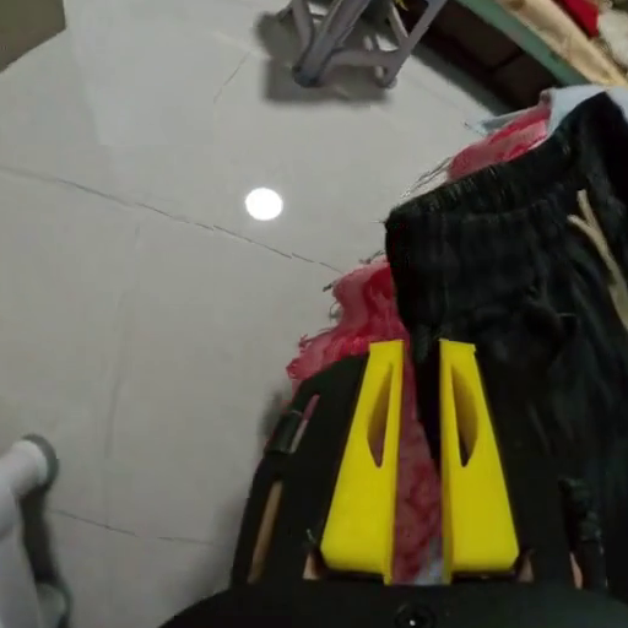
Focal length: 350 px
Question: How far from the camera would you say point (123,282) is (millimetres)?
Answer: Roughly 753 mm

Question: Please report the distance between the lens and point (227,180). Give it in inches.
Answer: Roughly 33.6 in

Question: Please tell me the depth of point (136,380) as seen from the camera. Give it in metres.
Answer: Roughly 0.727 m

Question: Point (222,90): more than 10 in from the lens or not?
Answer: Yep

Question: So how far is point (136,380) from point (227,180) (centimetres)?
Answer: Roughly 51.0 cm

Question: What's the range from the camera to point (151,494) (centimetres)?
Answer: Roughly 68.7 cm

